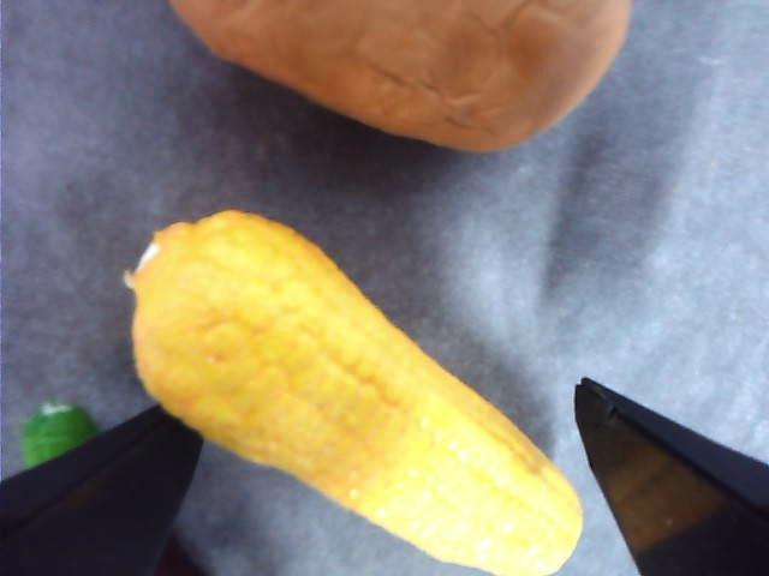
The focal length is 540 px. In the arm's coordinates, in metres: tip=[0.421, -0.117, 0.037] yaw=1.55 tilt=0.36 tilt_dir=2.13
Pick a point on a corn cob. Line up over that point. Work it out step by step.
Corn cob: pixel (338, 397)
Where the gripper would land: (393, 398)
Gap right in the image: about -0.017 m
Gap up in the image: about 0.008 m
Image right, in the arm's axes = (cos(yaw), sin(yaw)) = (cos(1.55), sin(1.55)) = (0.021, 1.000)
Image up, in the arm's axes = (-sin(yaw), cos(yaw)) = (-1.000, 0.021)
Move = gap right * image right + gap up * image up = -0.017 * (0.021, 1.000) + 0.008 * (-1.000, 0.021) = (-0.008, -0.017) m
Target = tip + move = (0.421, -0.117) + (-0.008, -0.017) = (0.413, -0.134) m
Distance to move = sqrt((-0.008)^2 + (-0.017)^2) = 0.019 m
Lined up before moving (within 0.02 m)? 0.019 < 0.02, so yes
